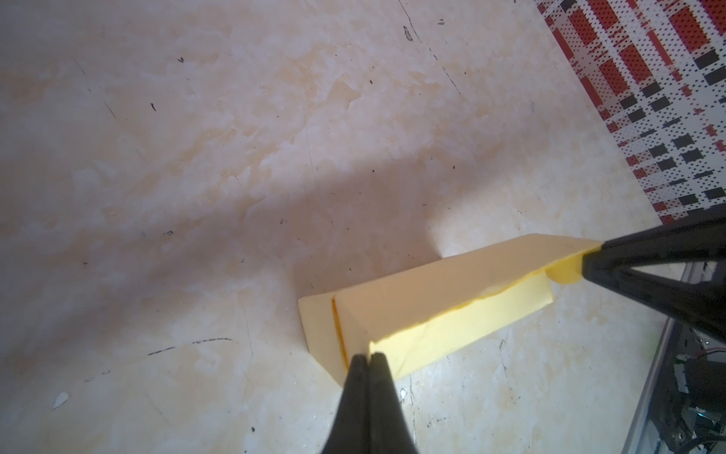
closer to camera (the spot at pixel <402, 83> vs the spot at pixel <191, 179>) = spot at pixel <191, 179>
viewer distance to the spot at pixel <617, 270> (mm) = 141
camera-nearest of the spot at pixel <335, 44> and the spot at pixel <223, 131> = spot at pixel <223, 131>
depth at the spot at pixel <163, 434> (mm) = 157
